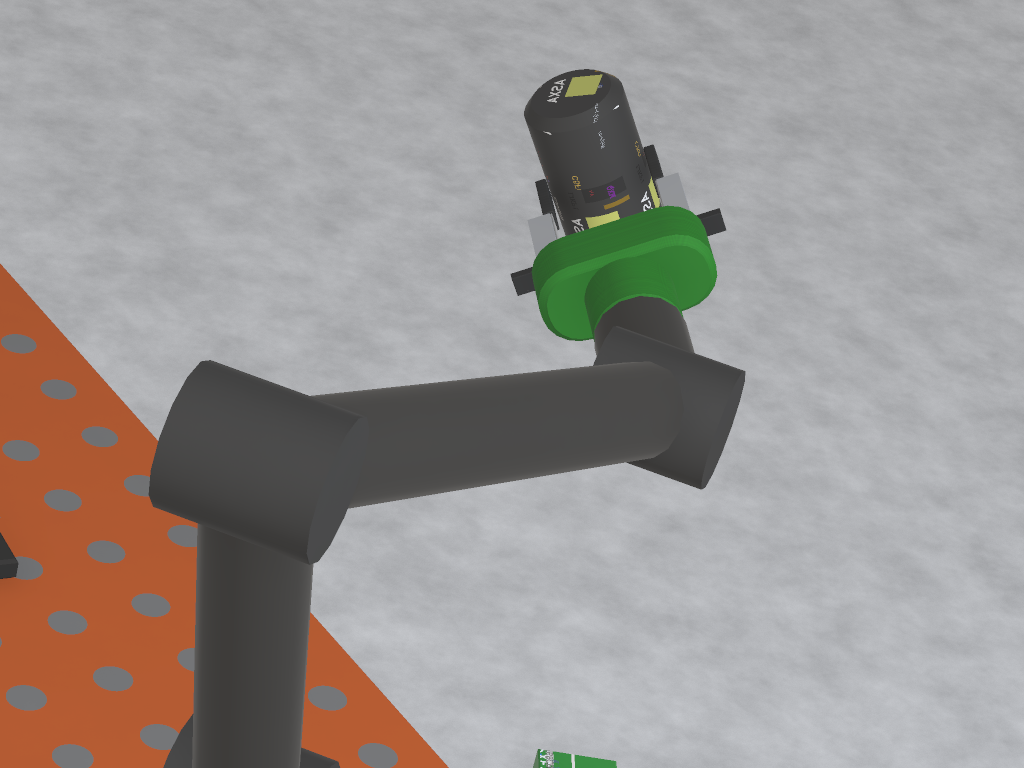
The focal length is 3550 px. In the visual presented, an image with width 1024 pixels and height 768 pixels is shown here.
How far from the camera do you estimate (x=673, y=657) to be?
349.6 centimetres

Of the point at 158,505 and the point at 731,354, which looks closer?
the point at 158,505

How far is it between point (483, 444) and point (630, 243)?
1.167ft

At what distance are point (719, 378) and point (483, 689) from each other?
4.969ft

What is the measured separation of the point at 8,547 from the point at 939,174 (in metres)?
2.60

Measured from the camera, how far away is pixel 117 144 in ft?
13.58

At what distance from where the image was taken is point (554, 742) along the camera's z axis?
3.34m

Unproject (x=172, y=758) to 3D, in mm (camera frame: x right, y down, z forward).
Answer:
(-167, 184, 1743)

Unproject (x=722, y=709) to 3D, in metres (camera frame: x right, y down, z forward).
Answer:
(0.204, 0.315, 3.439)

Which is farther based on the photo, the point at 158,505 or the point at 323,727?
the point at 323,727

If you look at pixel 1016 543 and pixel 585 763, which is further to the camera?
pixel 1016 543

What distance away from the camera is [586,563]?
3604mm

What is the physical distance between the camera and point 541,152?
2.10 metres

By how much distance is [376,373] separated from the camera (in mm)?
3830

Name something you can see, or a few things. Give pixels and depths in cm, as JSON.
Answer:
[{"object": "jar", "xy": [589, 149], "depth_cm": 208.6}]

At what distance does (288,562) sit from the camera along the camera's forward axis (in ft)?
5.16

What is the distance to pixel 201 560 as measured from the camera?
1.59 metres

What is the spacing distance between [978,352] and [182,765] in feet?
8.27
